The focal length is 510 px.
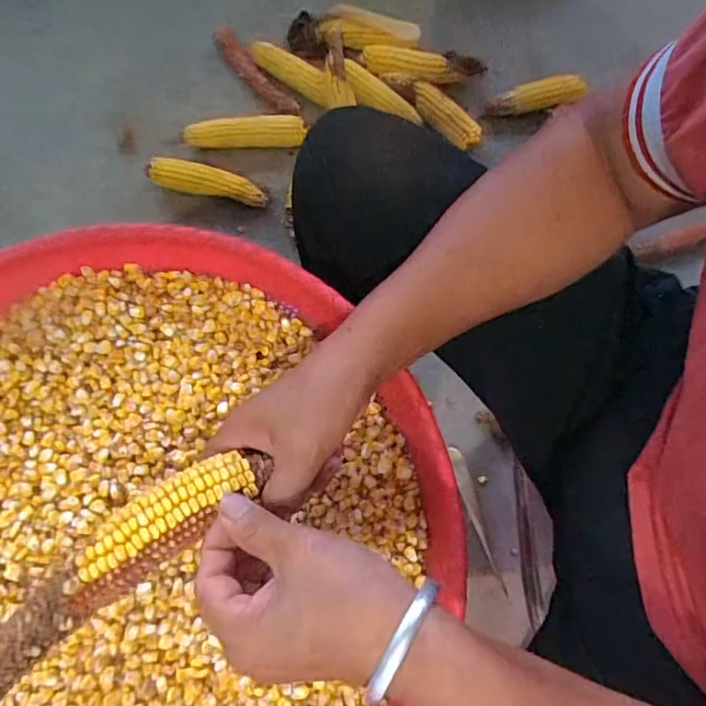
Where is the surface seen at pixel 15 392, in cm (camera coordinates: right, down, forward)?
(-26.4, 3.1, 40.0)

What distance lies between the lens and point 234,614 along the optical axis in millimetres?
247

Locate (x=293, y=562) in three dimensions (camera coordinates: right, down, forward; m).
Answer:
(-0.029, 0.102, 0.251)

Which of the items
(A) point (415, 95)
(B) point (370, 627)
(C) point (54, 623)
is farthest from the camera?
(A) point (415, 95)

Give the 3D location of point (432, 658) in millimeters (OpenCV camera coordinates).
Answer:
(35, 134, 225)

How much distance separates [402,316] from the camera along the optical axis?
12.77 inches

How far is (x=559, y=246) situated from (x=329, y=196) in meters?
0.19

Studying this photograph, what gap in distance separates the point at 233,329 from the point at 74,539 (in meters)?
0.20

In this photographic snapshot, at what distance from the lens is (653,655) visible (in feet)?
1.13

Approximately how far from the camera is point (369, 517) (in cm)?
38.4

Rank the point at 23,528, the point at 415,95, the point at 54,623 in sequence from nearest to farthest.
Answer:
the point at 54,623 → the point at 23,528 → the point at 415,95

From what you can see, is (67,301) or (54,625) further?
(67,301)

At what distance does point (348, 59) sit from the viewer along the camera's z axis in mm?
898

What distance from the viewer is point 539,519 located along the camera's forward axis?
2.341 ft

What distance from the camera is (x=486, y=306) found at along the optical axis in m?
0.34

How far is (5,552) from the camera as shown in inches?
14.90

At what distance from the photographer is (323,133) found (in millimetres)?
394

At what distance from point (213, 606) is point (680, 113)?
0.34m

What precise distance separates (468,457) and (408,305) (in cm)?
52.6

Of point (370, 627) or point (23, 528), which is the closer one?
point (370, 627)

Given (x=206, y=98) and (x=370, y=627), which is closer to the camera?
(x=370, y=627)

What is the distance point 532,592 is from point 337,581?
556 mm
